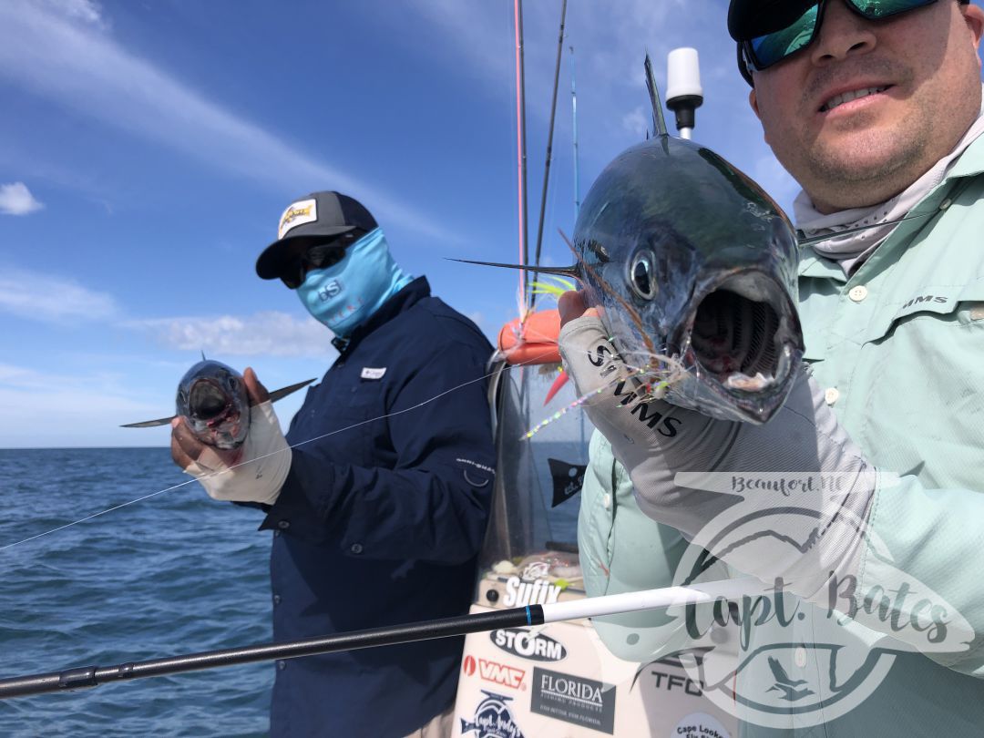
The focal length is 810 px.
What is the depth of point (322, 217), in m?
1.25
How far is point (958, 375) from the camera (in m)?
0.58
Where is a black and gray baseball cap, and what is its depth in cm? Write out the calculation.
Pixel: (312, 228)
Opposite edges: (256, 260), (358, 200)
Size in the image = sqrt((358 - 256)^2 + (260 - 200)^2) = 118 px
Actual size: about 18.3 cm
Distance from the camera = focal length * actual size / size in the image = 810 * 18.3 / 118 = 125.6 cm
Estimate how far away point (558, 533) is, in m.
1.30
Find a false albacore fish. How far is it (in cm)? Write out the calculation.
Pixel: (691, 275)
Opposite edges: (647, 60), (759, 420)
Size in the image = sqrt((759 - 647)^2 + (420 - 60)^2) = 377 px
Actual size: about 23.8 cm
Distance from the camera = focal length * actual size / size in the image = 810 * 23.8 / 377 = 51.1 cm
